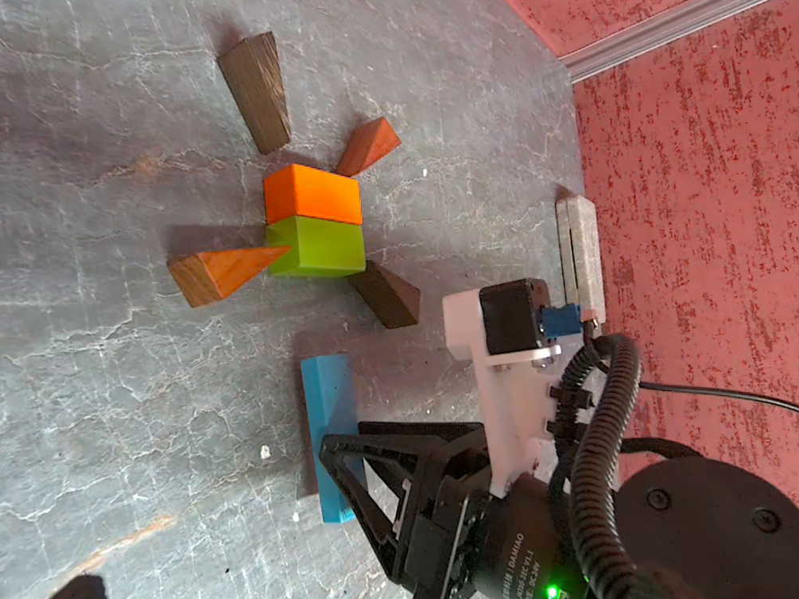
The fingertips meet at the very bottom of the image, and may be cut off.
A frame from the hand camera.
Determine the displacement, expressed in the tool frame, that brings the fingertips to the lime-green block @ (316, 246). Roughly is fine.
3 cm to the left, 4 cm down, 24 cm forward
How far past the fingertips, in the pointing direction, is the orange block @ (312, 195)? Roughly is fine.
roughly 26 cm
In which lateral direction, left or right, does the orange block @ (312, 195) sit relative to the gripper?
left
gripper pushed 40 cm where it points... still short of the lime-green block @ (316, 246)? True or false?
false
